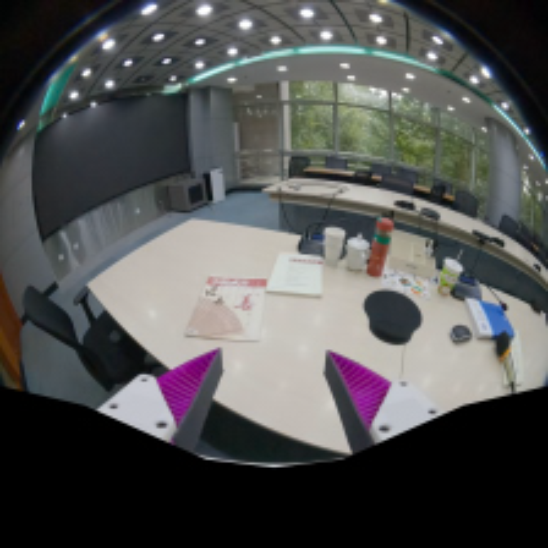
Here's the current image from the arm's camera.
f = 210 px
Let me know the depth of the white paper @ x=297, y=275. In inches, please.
30.4
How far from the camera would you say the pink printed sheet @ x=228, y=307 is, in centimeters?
64.8
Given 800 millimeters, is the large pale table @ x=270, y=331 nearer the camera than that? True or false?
True.
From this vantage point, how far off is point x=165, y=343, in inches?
20.6
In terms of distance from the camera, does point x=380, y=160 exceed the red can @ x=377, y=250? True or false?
True.
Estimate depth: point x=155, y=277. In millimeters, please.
796
